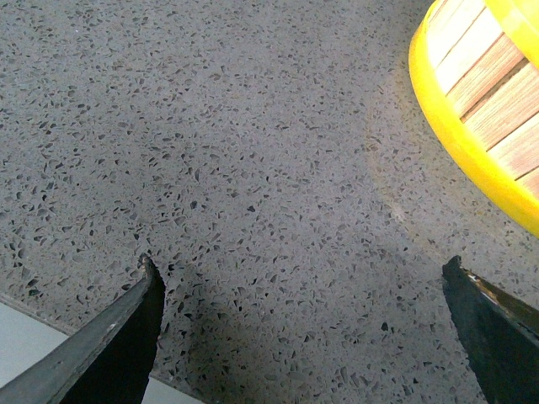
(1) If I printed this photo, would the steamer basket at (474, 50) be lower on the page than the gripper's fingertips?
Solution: No.
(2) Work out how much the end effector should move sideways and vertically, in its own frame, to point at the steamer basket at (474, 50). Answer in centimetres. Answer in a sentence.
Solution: The sideways and vertical offset from the gripper's axis to the steamer basket at (474, 50) is 8.6 centimetres right and 5.5 centimetres up.
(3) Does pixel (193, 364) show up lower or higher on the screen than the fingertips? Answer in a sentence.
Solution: Pixel (193, 364) is lower in the image.
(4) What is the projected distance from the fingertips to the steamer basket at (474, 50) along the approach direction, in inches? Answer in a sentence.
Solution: The gripper's remaining advance to be level with the steamer basket at (474, 50) is 3.6 inches.
